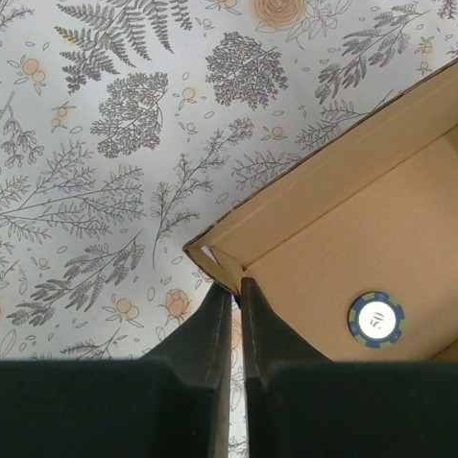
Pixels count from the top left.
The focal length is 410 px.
Prompt: If the robot picked up the paper box seen at (415, 213), which horizontal direction would it need to carry it to reach the floral cloth seen at (109, 112)?
Response: Left.

Prompt: Given that the blue poker chip won't move, must the floral cloth seen at (109, 112) go left or right to reach it?
Response: Right.

Prompt: With an aperture of 2 cm, is the gripper too narrow for the blue poker chip? Reply YES or NO.
Response: YES.

